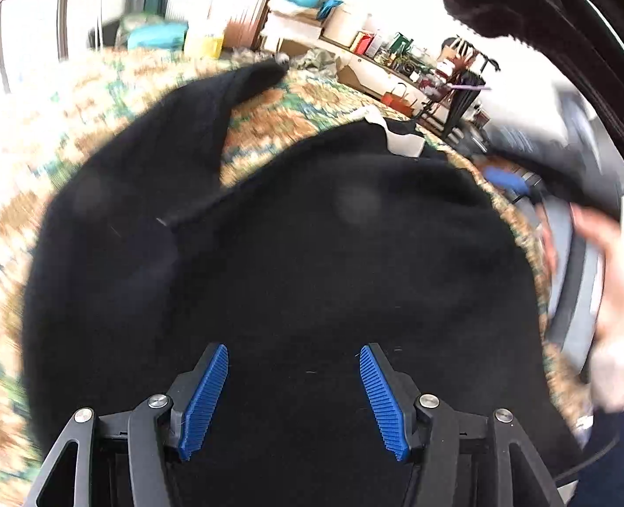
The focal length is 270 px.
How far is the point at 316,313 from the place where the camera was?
166 mm

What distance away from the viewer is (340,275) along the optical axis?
0.611 feet

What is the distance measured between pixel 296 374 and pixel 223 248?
0.088 m

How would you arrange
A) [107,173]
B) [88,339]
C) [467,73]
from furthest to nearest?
[467,73] → [107,173] → [88,339]

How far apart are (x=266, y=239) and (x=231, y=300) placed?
0.160 ft

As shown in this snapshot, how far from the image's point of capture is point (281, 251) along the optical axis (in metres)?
0.179

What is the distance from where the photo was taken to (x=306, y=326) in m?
0.160

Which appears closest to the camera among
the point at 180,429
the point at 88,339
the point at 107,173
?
the point at 180,429

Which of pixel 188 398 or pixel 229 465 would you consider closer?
pixel 188 398

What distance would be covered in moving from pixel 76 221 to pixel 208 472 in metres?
0.171

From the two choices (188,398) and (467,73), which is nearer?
(188,398)

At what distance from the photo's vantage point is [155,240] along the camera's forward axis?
5.75 inches

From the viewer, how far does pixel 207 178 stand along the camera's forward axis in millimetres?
181

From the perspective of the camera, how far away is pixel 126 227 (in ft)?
0.464

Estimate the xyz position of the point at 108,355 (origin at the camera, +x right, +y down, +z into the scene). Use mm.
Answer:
(-109, 53, 108)

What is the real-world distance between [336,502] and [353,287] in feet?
0.475

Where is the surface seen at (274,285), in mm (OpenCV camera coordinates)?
(-23, 20, 166)

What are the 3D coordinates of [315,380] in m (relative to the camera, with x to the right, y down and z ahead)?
(0.003, 0.074, 0.146)

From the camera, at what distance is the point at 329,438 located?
0.131m

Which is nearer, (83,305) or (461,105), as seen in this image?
(83,305)

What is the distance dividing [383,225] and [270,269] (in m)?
0.107

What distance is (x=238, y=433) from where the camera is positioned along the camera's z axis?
4.62 inches

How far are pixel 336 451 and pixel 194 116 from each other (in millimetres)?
269
